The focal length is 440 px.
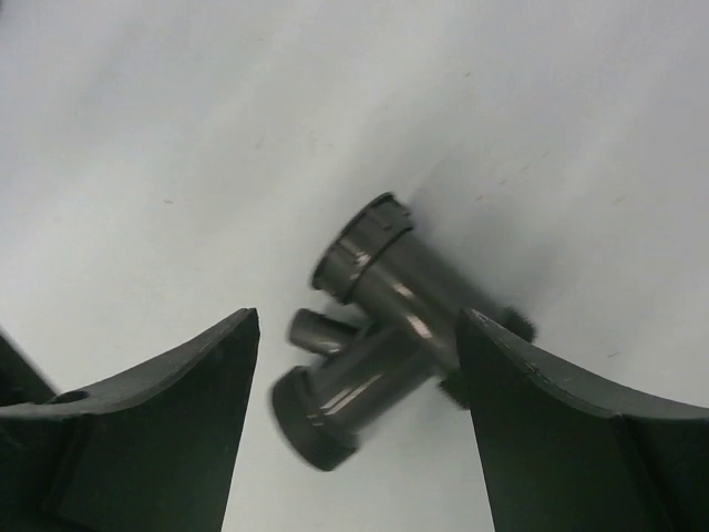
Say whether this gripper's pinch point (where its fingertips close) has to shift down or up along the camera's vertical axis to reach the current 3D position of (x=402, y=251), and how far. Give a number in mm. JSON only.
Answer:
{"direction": "up", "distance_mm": 26}

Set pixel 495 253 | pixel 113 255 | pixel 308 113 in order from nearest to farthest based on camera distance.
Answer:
pixel 495 253, pixel 308 113, pixel 113 255

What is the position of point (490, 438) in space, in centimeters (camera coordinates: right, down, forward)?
(3.4, 4.5, 11.4)

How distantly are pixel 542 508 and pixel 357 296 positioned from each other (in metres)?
0.147

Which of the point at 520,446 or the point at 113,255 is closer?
the point at 520,446

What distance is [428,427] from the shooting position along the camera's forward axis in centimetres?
25.1

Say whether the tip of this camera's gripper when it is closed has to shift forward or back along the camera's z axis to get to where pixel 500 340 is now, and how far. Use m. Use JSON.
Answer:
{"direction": "back", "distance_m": 0.038}

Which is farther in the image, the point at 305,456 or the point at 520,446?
the point at 305,456

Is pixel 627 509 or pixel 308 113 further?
pixel 308 113

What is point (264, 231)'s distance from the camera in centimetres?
29.4

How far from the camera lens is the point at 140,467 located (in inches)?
2.78

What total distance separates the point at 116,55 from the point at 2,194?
0.149 m

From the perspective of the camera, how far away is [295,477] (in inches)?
10.45

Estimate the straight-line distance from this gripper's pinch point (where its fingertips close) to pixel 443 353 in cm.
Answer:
7.6

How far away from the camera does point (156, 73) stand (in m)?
0.335

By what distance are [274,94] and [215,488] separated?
269 millimetres

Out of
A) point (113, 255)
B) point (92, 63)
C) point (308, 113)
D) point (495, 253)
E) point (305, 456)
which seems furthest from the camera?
point (92, 63)

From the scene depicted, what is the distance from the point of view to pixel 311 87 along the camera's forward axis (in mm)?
300

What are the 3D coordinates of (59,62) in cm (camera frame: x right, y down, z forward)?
(-25.3, -17.3, 36.1)

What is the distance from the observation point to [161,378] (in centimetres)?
8.7

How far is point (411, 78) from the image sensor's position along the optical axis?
0.284m

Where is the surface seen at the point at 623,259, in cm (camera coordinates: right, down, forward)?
(14.6, -0.5, 23.8)

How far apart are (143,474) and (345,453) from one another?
0.550ft

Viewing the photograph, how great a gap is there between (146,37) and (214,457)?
0.357 meters

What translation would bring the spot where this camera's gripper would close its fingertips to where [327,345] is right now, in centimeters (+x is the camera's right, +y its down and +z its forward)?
(-1.6, 2.3, 7.9)

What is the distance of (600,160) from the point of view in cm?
24.8

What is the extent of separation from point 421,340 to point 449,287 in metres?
0.029
